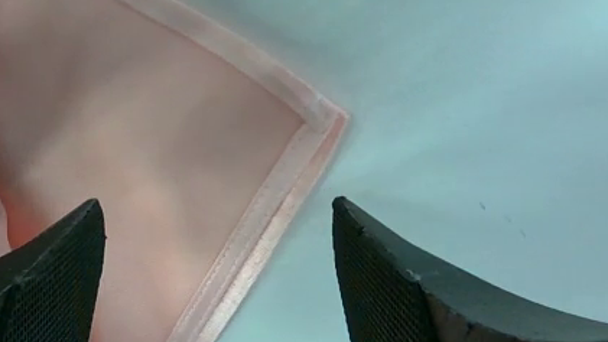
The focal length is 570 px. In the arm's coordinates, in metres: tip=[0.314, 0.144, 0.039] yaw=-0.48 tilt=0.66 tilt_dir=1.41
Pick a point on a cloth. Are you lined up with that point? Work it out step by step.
Cloth: at (83, 85)
Spot straight below the gripper: (239, 173)
Gap right in the picture ≈ -0.052 m
Gap up in the picture ≈ 0.026 m
Picture right, in the arm's axes = (cos(yaw), sin(yaw)) = (cos(-0.48), sin(-0.48)) = (0.887, -0.462)
Picture up, in the arm's axes = (-sin(yaw), cos(yaw)) = (0.462, 0.887)
Move = gap right · picture right + gap up · picture up = -0.052 · (0.887, -0.462) + 0.026 · (0.462, 0.887) = (-0.034, 0.047) m
Goal = tip + move = (0.314, 0.144) + (-0.034, 0.047) = (0.280, 0.191) m
Length of the move = √((-0.034)² + 0.047²) = 0.058 m
Lined up (within 0.02 m)? 0.058 ≥ 0.02, so no
